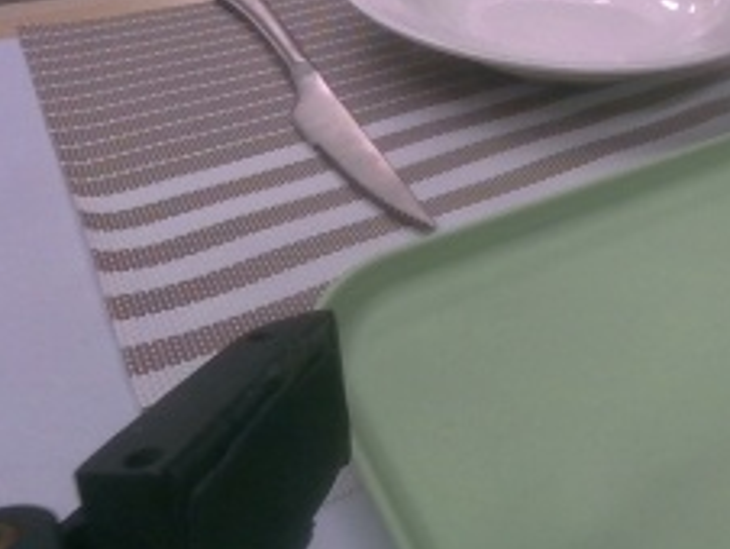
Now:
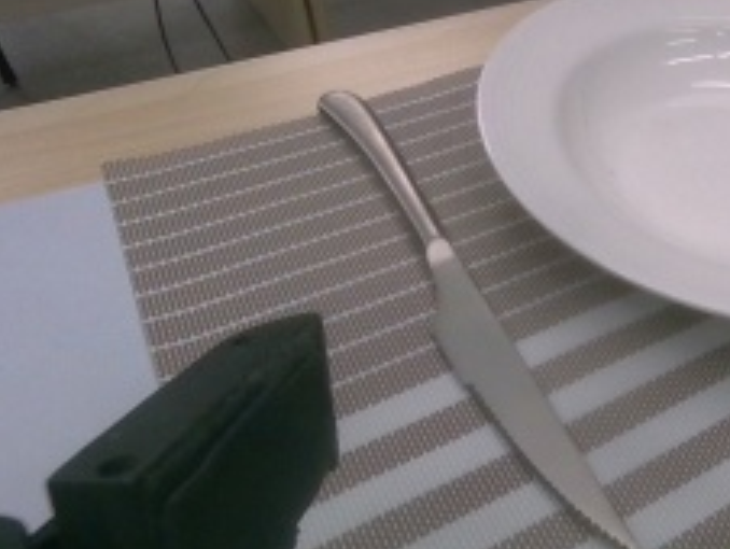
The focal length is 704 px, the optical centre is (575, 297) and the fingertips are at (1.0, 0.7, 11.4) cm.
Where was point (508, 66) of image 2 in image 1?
out of view
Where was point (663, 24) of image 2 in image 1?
out of view
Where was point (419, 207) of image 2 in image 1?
[289, 46]
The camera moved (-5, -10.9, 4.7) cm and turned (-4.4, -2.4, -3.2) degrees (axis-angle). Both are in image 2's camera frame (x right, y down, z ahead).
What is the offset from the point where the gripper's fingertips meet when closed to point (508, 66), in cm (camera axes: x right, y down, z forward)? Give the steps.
In image 1: out of view, so can't triangulate
Estimated depth ≈ 27.2 cm
Right of the camera = (x − centre x) × depth / focal length = (508 − 575) × 27.2 / 704 = -2.6 cm
Down from the camera = (y − centre y) × depth / focal length = (66 − 297) × 27.2 / 704 = -8.9 cm
Offset = (right, down, depth) − fingertips = (-2.6, -8.9, 27.2) − (1.0, 0.7, 11.4) = (-3.6, -9.6, 15.8) cm
Between the fingers? no
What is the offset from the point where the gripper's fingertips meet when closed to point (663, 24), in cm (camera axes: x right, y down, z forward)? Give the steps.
In image 1: out of view, so can't triangulate
Estimated depth ≈ 31.3 cm
Right of the camera = (x − centre x) × depth / focal length = (663 − 575) × 31.3 / 704 = 3.9 cm
Down from the camera = (y − centre y) × depth / focal length = (24 − 297) × 31.3 / 704 = -12.1 cm
Offset = (right, down, depth) − fingertips = (3.9, -12.1, 31.3) − (1.0, 0.7, 11.4) = (2.9, -12.8, 19.9) cm
Between the fingers? no
